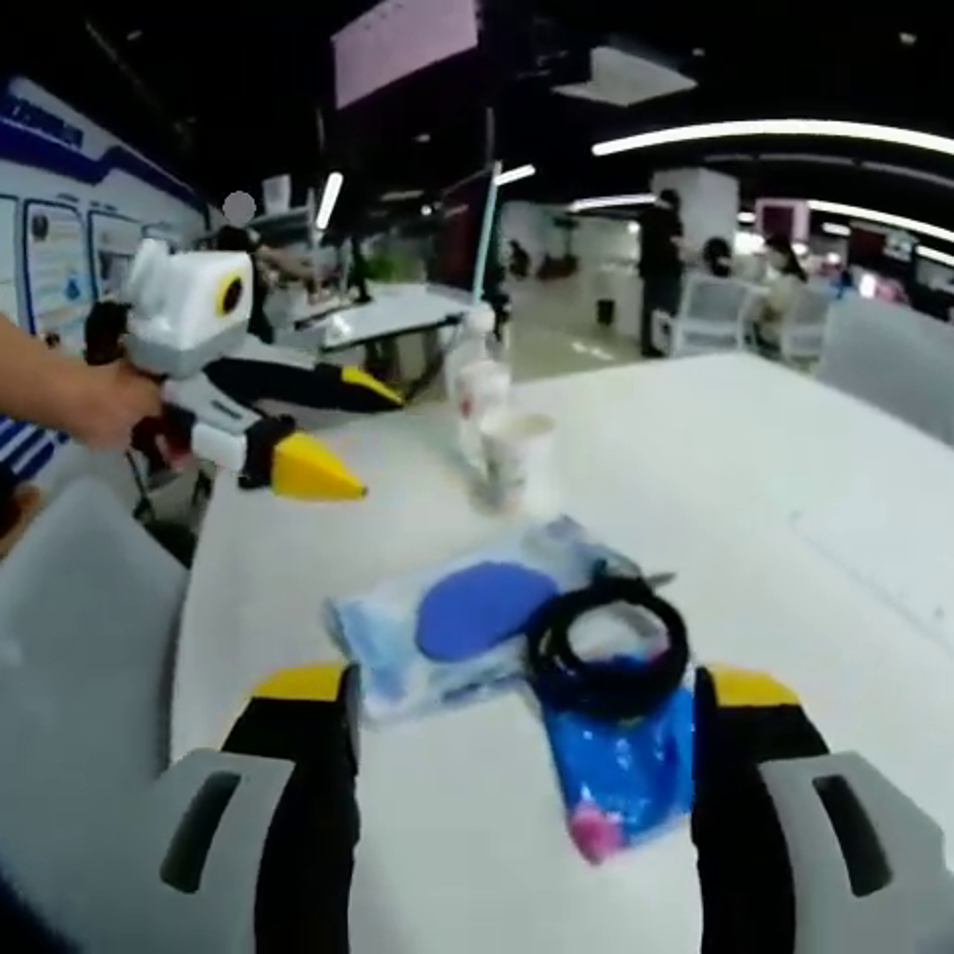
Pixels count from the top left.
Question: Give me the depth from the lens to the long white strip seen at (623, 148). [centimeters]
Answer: 376.9cm.

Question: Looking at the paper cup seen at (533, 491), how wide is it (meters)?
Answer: 0.065m.

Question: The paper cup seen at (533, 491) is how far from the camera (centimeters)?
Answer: 40.2cm.

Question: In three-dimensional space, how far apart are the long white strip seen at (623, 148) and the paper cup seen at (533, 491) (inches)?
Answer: 213.1in.

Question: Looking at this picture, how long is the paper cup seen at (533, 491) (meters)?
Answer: 0.098m.

